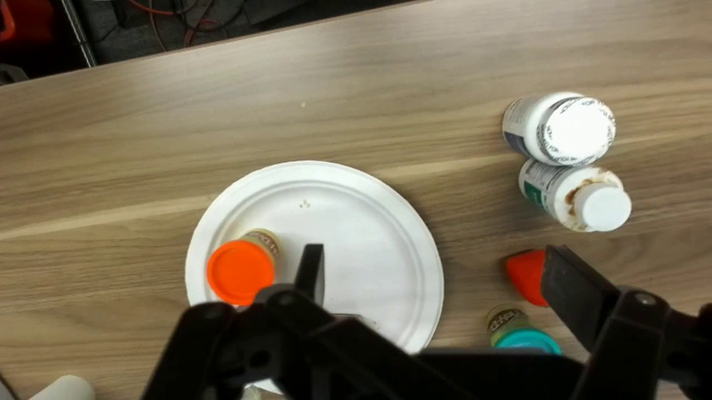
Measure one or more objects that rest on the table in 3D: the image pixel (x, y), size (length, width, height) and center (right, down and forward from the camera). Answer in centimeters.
1. white bottle: [557, 128], [4.6, 4.1, 8.4], [12.9, -5.1, 27.6] cm

